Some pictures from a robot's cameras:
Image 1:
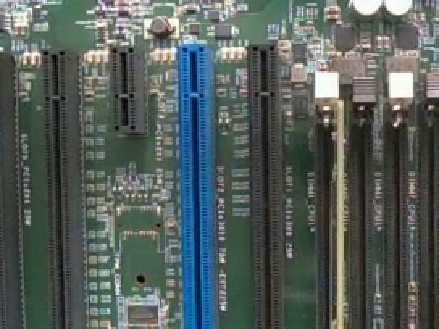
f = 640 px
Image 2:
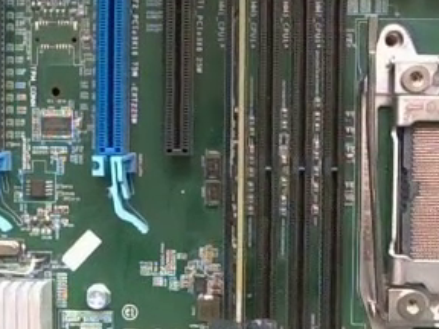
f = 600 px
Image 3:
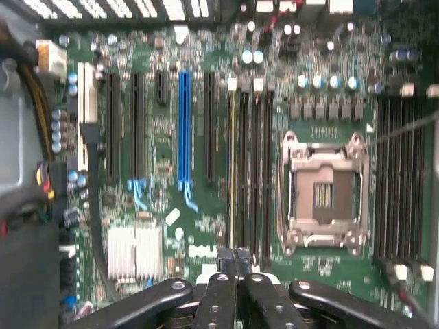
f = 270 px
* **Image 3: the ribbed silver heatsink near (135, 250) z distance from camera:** 0.225 m
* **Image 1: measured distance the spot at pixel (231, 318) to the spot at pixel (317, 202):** 0.045 m
